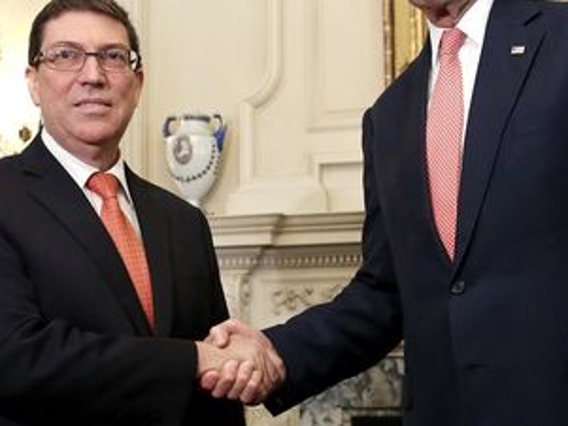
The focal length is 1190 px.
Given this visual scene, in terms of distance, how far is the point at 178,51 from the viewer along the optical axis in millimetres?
4401

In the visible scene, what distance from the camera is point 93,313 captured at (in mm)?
1660

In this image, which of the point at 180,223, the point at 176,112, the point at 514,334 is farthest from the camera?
the point at 176,112

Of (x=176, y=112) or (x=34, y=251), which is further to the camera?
(x=176, y=112)

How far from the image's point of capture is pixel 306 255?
13.4 feet

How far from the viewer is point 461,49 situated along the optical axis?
1762mm

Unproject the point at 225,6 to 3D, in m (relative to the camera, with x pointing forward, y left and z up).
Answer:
(4.38, 0.21, 0.75)

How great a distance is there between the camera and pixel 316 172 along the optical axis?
413 centimetres

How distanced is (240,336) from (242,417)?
0.58ft

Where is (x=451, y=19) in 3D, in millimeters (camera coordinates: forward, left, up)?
(1768, -249, 286)

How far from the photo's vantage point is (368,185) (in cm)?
197

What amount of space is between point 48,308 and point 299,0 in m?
2.75

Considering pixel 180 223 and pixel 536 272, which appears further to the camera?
pixel 180 223

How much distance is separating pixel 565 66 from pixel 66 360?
2.55 feet

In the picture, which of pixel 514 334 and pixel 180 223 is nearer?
pixel 514 334

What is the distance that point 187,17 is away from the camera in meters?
4.42

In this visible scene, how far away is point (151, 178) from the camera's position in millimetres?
4424

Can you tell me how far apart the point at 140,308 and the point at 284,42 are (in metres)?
2.64

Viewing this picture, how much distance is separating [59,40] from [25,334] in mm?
462

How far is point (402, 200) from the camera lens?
1725 mm

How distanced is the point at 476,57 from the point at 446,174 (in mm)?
190

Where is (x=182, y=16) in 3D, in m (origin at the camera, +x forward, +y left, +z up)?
(4.42, 0.37, 0.73)

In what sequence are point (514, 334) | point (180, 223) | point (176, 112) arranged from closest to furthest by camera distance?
point (514, 334) → point (180, 223) → point (176, 112)
